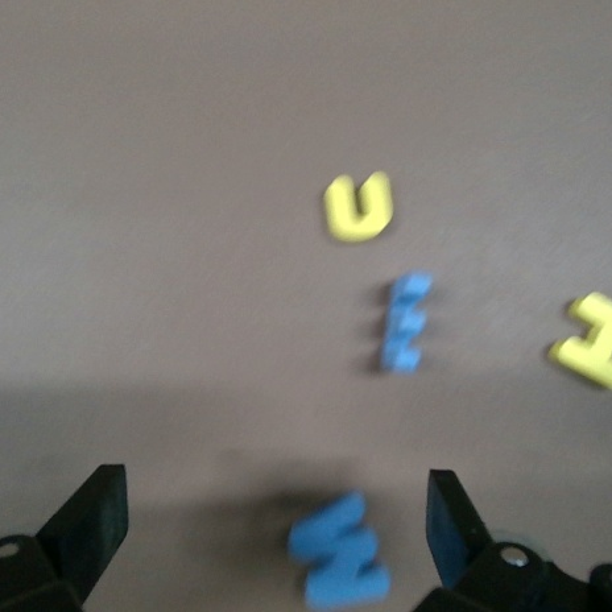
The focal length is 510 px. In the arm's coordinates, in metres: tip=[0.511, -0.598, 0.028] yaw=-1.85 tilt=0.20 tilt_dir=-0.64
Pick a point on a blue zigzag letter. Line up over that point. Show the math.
Blue zigzag letter: pixel (339, 569)
Spot straight below the gripper: (277, 468)
Gap right in the image ≈ 0.023 m
Gap up in the image ≈ -0.036 m
Image right, in the arm's axes = (cos(yaw), sin(yaw)) = (cos(-1.85), sin(-1.85)) = (-0.276, -0.961)
Image up, in the arm's axes = (-sin(yaw), cos(yaw)) = (0.961, -0.276)
Move = gap right × image right + gap up × image up = 0.023 × (-0.276, -0.961) + (-0.036) × (0.961, -0.276) = (-0.041, -0.012) m
New position = tip + move = (0.511, -0.598) + (-0.041, -0.012) = (0.470, -0.610) m
Length of the move = √((-0.041)² + (-0.012)²) = 0.043 m
Lined up before moving (within 0.02 m)? 0.043 ≥ 0.02, so no
